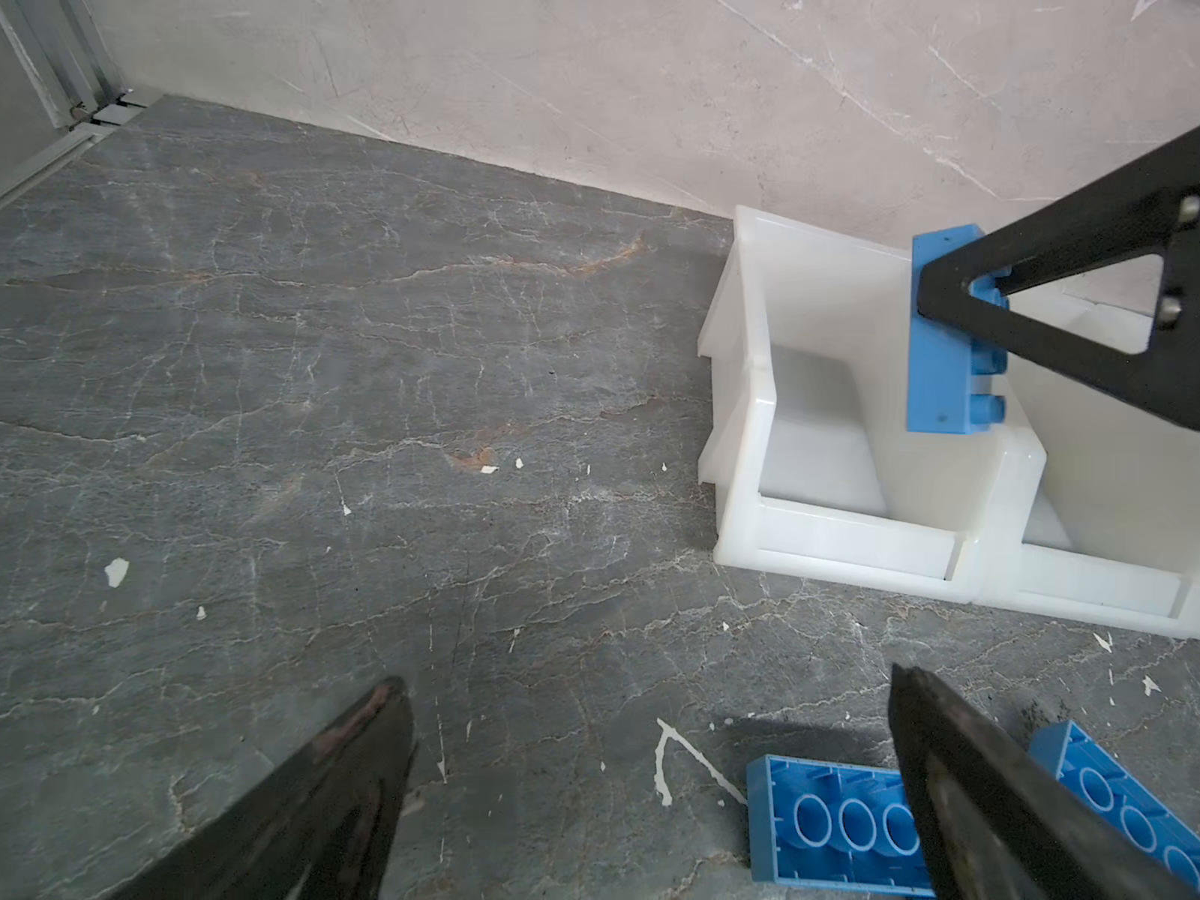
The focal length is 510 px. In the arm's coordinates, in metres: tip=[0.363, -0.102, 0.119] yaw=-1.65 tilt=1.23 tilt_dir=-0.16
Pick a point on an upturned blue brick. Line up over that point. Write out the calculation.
Upturned blue brick: pixel (836, 818)
Where the gripper would land: (582, 816)
Offset right in the picture ≈ 0.082 m
Offset up in the picture ≈ -0.001 m
Picture right, in the arm's axes = (cos(yaw), sin(yaw)) = (cos(-1.65), sin(-1.65)) = (-0.079, -0.997)
Picture up, in the arm's axes = (-sin(yaw), cos(yaw)) = (0.997, -0.079)
Move = offset right × picture right + offset up × picture up = 0.082 × (-0.079, -0.997) + (-0.001) × (0.997, -0.079) = (-0.007, -0.082) m
Target = tip + move = (0.363, -0.102) + (-0.007, -0.082) = (0.356, -0.184) m
Distance to move = √((-0.007)² + (-0.082)²) = 0.082 m
Already lined up (within 0.02 m)? 0.082 ≥ 0.02, so no
